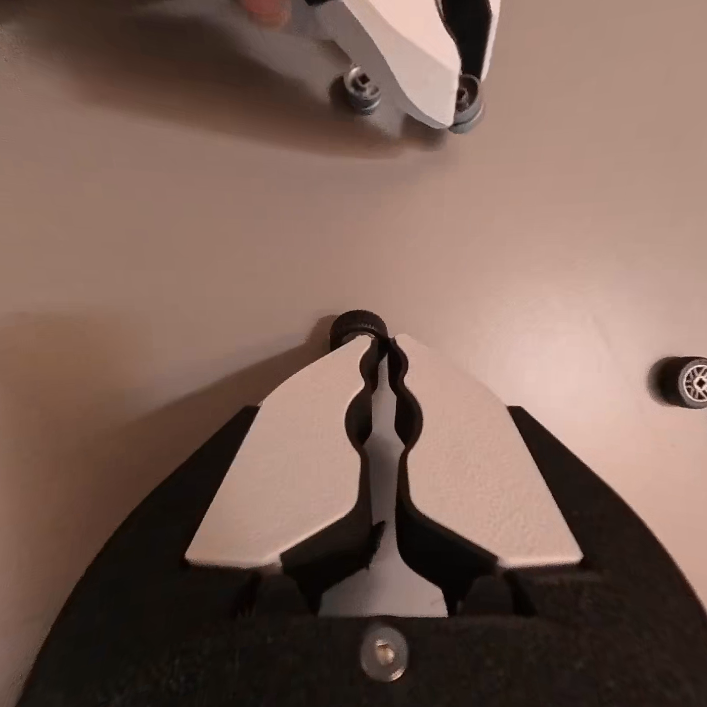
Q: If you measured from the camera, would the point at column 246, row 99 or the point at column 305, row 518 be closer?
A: the point at column 305, row 518
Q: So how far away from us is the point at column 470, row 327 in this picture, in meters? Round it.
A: 0.16 meters
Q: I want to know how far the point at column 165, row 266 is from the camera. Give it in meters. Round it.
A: 0.16 meters
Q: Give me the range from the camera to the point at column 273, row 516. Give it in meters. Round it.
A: 0.07 meters
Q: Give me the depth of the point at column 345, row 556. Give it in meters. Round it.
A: 0.07 meters
